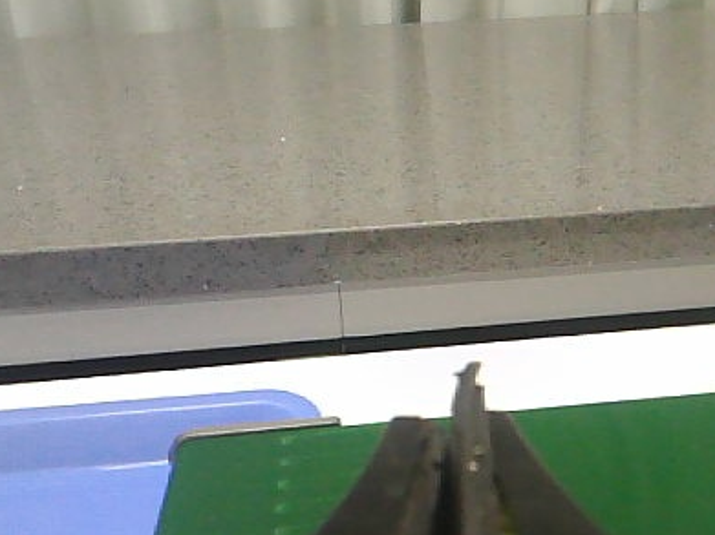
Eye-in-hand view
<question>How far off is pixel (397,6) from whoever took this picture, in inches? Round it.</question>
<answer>around 48 inches</answer>
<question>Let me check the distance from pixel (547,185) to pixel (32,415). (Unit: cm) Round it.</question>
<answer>around 37 centimetres</answer>
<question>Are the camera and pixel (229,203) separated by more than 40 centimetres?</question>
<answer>yes</answer>
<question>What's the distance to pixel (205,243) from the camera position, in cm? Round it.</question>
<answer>around 59 centimetres</answer>
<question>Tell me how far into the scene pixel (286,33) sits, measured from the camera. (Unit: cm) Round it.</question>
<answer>around 119 centimetres</answer>
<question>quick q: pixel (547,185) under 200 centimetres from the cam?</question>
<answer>yes</answer>
